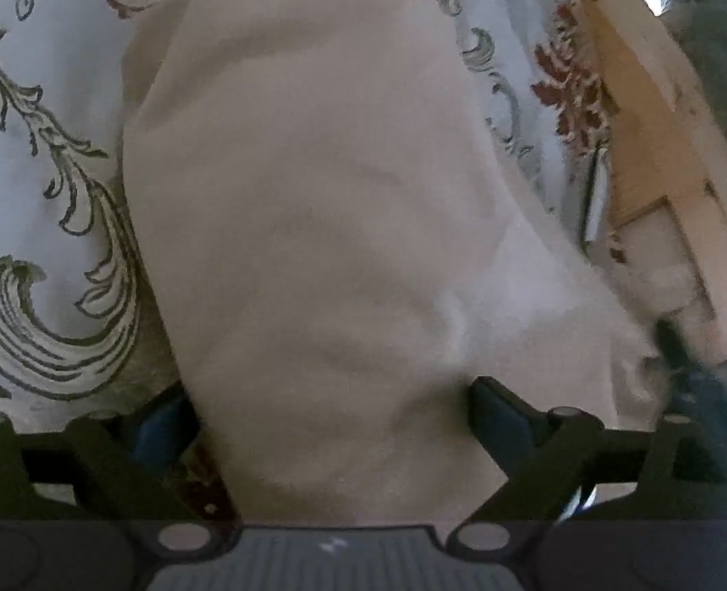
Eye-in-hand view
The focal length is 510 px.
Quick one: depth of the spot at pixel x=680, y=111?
50 centimeters.

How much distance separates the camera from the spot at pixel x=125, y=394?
16 centimeters.

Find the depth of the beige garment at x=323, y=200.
14 centimeters.

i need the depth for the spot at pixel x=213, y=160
15 centimeters.

